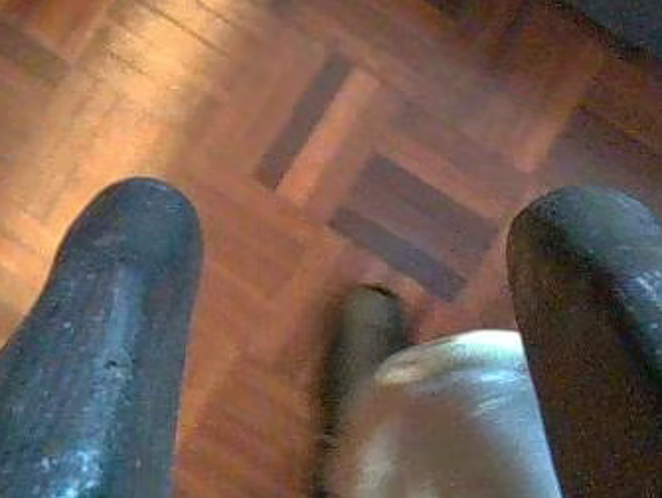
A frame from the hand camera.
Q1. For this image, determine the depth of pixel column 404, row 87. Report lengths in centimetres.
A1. 66.6

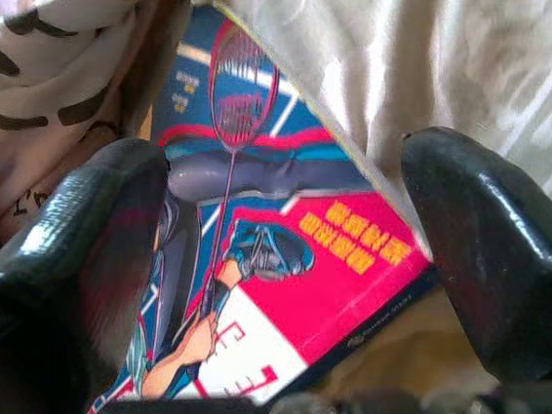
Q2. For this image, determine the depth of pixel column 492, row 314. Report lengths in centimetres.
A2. 6.5

